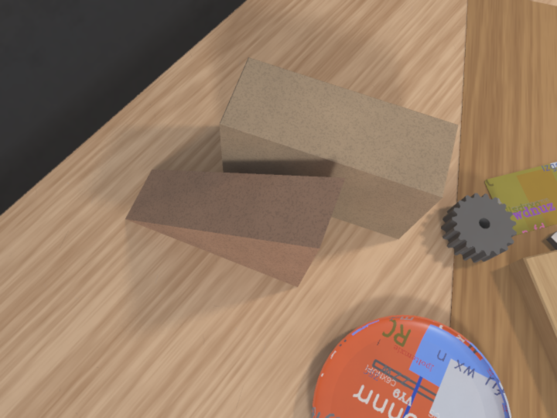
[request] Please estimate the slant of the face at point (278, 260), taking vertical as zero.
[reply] 0 deg
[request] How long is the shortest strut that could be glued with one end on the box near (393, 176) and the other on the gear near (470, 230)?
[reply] 32 mm
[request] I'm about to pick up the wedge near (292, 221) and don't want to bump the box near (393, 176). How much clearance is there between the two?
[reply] 13 mm
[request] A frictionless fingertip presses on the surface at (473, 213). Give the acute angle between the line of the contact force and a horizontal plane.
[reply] 90 deg
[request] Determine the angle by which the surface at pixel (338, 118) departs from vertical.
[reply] 90 deg
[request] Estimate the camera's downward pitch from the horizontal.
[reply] 69 deg
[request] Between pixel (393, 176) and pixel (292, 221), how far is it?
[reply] 74 mm
